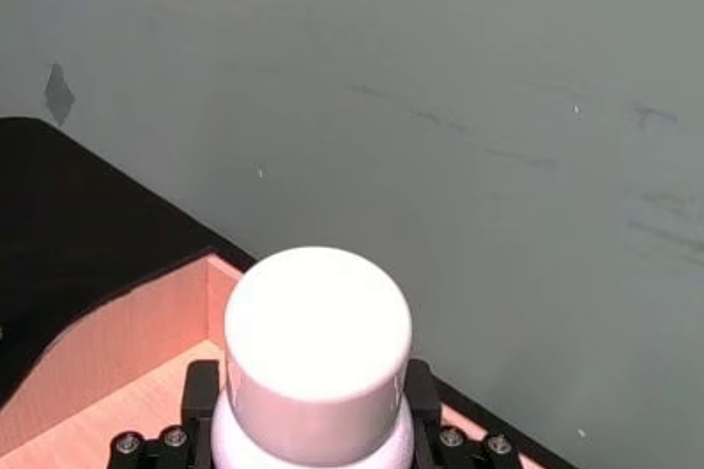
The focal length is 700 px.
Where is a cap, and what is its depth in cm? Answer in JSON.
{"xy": [317, 340], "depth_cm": 12.1}
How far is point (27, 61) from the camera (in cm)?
84.6
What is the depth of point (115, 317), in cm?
33.1
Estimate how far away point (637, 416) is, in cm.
39.2
